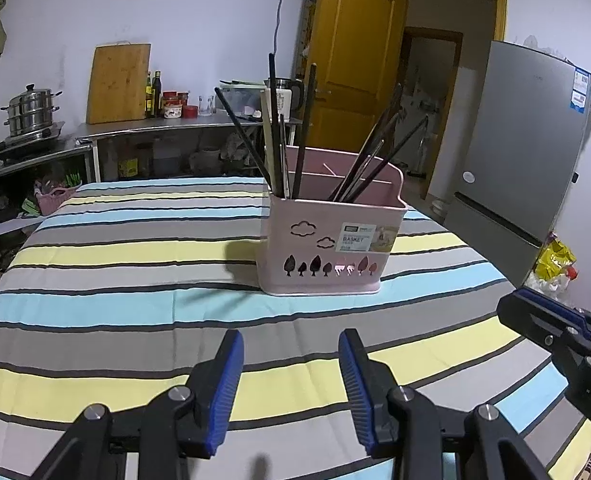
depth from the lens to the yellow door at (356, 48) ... 157.7 cm
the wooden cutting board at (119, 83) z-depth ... 117.1 cm
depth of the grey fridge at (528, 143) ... 86.2 cm
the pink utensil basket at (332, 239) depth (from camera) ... 29.4 cm
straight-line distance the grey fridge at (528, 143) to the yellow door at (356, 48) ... 122.6 cm
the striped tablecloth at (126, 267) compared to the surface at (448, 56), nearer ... the striped tablecloth at (126, 267)
